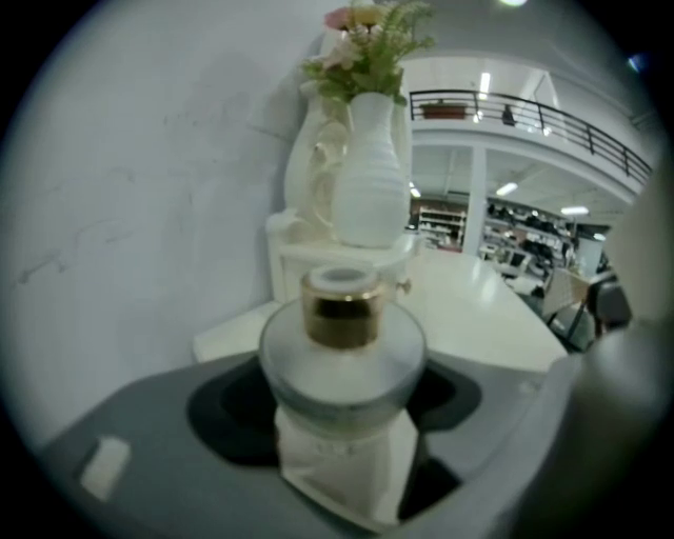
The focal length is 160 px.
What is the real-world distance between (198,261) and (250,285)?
0.077 metres

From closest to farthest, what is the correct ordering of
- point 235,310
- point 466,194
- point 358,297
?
point 358,297
point 235,310
point 466,194

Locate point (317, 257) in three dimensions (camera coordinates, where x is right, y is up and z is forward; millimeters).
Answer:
(-20, 13, 160)

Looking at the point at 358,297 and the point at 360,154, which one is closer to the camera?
the point at 358,297

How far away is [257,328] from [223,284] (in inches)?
2.79

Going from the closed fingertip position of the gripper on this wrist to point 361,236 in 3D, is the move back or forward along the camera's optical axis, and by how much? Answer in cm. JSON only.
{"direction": "forward", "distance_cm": 6.9}

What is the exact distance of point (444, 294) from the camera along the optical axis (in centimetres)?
27.2

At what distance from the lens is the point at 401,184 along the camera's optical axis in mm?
166

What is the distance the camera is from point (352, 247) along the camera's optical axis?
0.182 metres

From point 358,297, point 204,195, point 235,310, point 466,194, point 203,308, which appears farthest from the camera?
point 466,194

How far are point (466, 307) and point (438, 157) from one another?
11.915 feet

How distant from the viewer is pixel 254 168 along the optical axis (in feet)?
0.576

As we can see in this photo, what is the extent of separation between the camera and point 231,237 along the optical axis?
0.572 ft

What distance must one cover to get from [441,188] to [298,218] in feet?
14.427

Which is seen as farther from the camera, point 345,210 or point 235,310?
point 235,310

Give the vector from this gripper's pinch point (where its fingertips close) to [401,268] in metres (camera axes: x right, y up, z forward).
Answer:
(0.072, 0.054, 0.077)

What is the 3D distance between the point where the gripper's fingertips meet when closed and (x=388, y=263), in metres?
0.079

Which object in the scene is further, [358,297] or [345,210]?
[345,210]

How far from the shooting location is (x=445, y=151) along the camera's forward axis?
2.103 m

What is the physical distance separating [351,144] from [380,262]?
0.493 feet

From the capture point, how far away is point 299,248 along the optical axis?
17.7 centimetres

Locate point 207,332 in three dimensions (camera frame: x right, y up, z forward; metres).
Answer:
(-0.161, -0.078, 0.159)

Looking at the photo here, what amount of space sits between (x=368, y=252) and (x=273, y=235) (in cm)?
12.0

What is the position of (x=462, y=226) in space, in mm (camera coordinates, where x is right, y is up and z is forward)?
(2750, 940, 2884)

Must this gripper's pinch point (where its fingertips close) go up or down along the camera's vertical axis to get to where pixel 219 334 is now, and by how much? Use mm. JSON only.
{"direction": "down", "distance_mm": 25}

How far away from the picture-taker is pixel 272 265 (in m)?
0.211

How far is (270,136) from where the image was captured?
17.6cm
